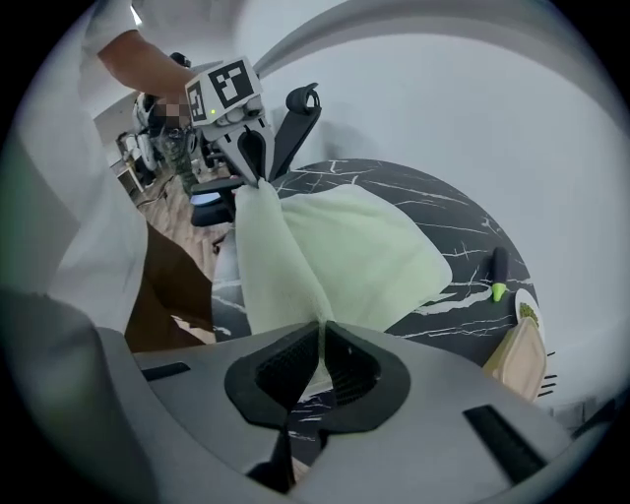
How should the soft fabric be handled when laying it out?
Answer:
Hold it by its corners or edges and lower it gently so that it spreads flat without bunching up.
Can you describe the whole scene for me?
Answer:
A pale green cloth is held up between two grippers over a round black table with white marble-like veins. A person in a white top stands on the left, with an arm reaching toward the far gripper, which has black-and-white markers on it. A dark object with a bright green tip and a pale tan object sit near the right side of the table, with a plain light wall behind.
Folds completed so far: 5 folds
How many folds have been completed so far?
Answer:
5 folds
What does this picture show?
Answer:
It shows two grippers holding a pale green cloth over a dark, marble-patterned round table.
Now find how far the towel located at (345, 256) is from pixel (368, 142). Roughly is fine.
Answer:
81 centimetres
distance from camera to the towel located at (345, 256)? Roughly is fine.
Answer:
22 centimetres
